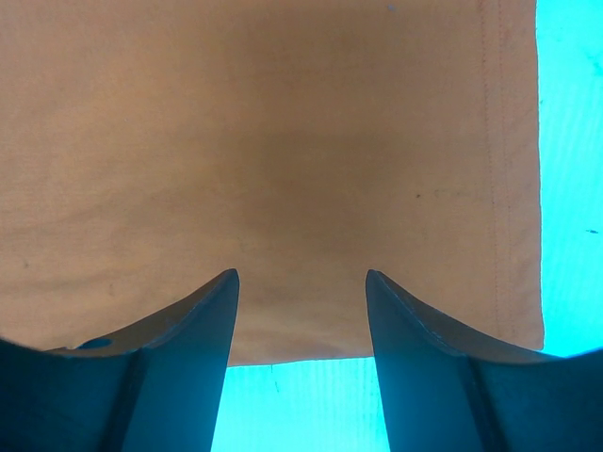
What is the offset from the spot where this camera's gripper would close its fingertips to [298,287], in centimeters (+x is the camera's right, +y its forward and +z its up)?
(-0.1, 5.4, -1.4)

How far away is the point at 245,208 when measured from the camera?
0.193 m

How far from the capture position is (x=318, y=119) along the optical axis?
6.83 inches

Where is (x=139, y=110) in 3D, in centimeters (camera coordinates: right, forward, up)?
(-8.2, 18.3, 6.0)

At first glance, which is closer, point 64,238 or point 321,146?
point 321,146

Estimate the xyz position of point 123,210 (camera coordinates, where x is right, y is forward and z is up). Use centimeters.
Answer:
(-9.9, 20.2, 1.1)

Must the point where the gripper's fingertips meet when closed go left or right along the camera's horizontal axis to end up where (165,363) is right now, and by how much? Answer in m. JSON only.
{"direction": "left", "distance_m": 0.026}

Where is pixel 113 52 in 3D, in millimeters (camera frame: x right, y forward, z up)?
(-91, 175, 86)

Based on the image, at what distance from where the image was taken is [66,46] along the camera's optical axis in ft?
0.581

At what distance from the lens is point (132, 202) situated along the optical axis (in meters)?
0.200

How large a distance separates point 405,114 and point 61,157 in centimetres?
18.0

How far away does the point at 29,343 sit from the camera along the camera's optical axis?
0.794 feet

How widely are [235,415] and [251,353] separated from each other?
0.056 meters

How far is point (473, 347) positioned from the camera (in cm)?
7.2

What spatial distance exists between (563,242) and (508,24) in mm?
103

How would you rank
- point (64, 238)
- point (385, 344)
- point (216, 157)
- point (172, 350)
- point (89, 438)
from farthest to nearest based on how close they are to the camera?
point (64, 238) > point (216, 157) > point (385, 344) > point (172, 350) > point (89, 438)

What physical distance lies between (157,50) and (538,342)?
242mm

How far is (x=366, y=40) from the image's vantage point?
160mm

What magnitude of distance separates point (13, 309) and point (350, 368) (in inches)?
8.56

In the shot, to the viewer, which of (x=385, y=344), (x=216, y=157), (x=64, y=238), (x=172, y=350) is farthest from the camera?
(x=64, y=238)

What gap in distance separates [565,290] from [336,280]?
0.115m

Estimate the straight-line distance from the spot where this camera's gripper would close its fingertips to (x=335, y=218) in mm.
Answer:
49

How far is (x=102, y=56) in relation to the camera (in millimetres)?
177

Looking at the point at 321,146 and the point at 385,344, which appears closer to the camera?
the point at 385,344

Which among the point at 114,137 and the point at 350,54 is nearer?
the point at 350,54

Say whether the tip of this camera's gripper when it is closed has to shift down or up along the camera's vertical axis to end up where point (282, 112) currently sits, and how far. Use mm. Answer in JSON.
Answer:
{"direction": "up", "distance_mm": 74}

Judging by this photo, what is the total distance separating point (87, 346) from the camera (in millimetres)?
72
